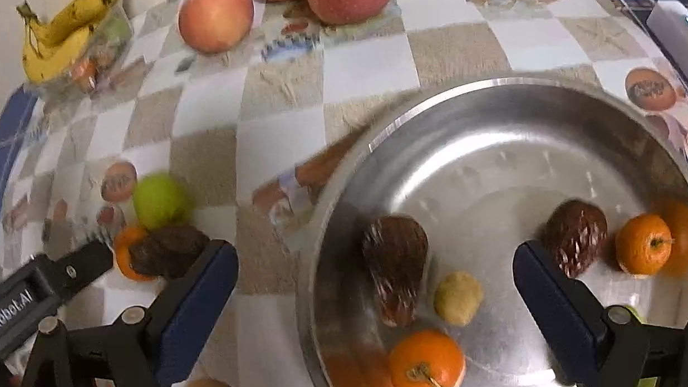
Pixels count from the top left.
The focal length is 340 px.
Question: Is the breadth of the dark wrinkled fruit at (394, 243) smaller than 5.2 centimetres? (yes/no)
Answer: Yes

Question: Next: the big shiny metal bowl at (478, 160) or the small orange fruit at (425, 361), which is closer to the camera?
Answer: The small orange fruit, it seems.

